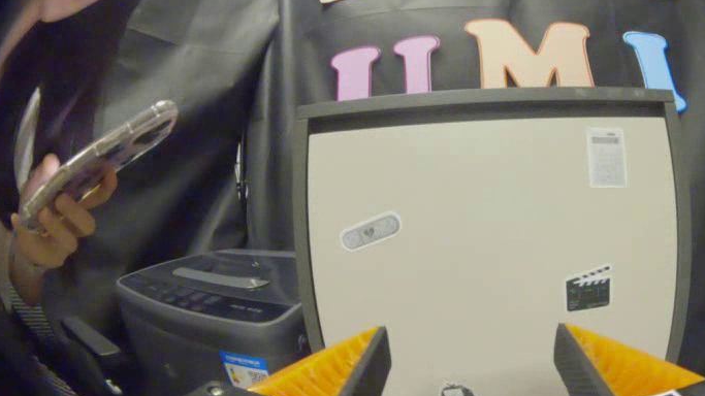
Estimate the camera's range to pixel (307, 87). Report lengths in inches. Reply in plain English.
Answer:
35.3 inches or so.
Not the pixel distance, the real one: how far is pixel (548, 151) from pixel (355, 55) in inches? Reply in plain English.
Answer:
Best guess: 28.5 inches.
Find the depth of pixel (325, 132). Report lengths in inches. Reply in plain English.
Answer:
I'd estimate 12.6 inches.
